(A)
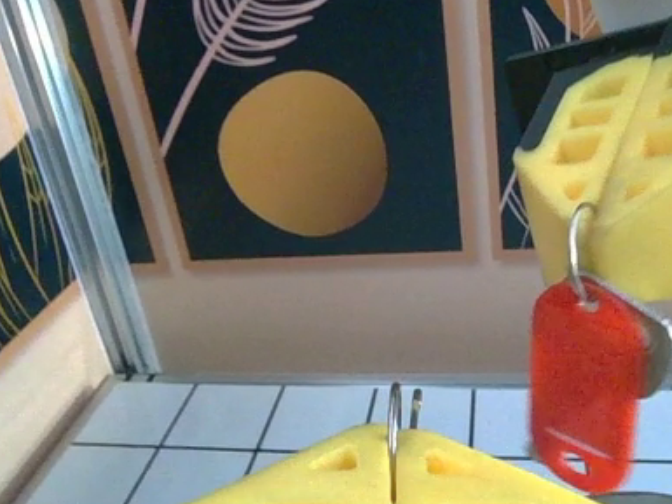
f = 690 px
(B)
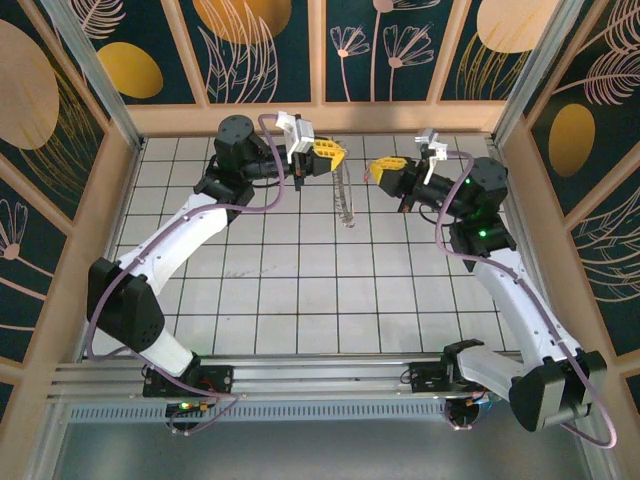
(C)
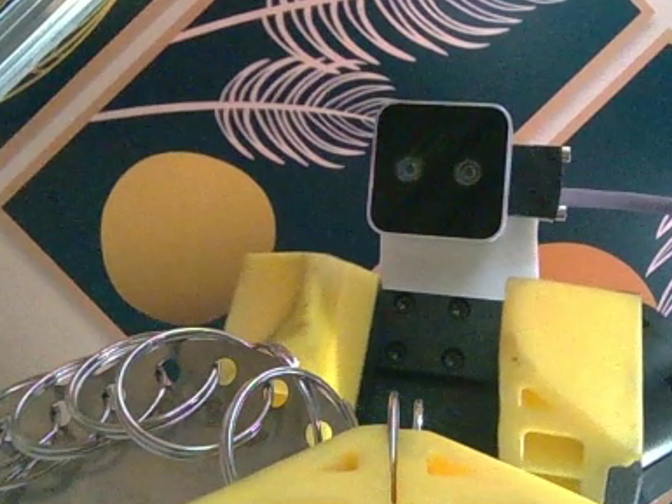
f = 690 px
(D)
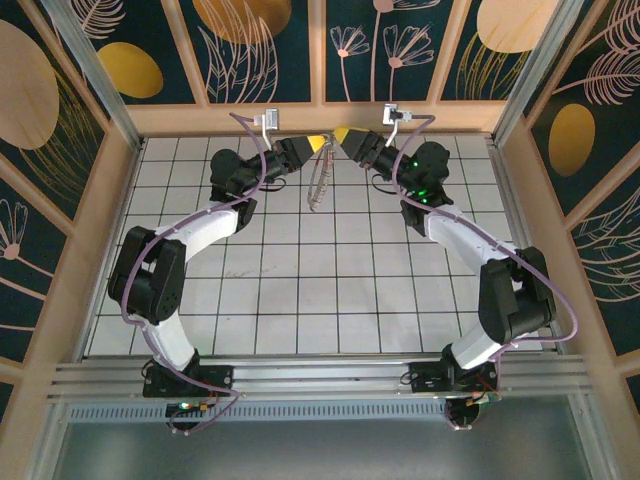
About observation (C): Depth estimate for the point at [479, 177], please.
Approx. 206 millimeters
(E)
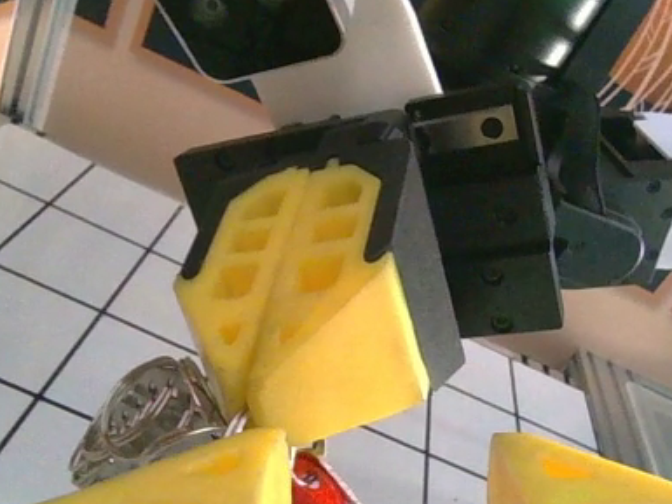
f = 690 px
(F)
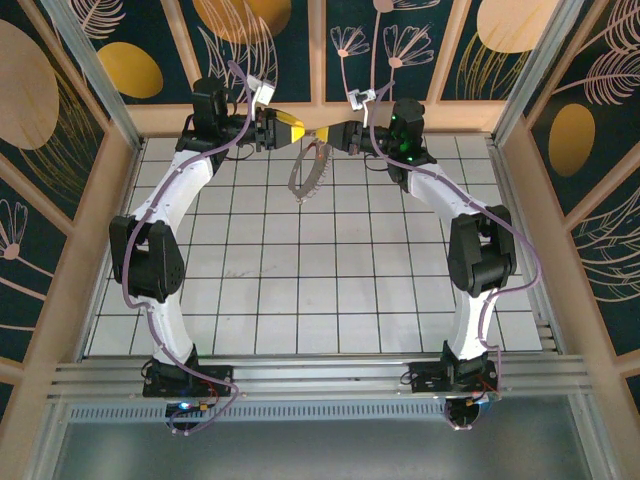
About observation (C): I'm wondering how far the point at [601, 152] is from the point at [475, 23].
Approx. 184 millimeters
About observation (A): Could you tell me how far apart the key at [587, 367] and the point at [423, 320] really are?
Approx. 654 millimeters
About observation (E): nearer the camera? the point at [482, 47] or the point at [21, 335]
The point at [482, 47]
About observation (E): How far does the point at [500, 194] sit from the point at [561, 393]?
Approx. 649 millimeters
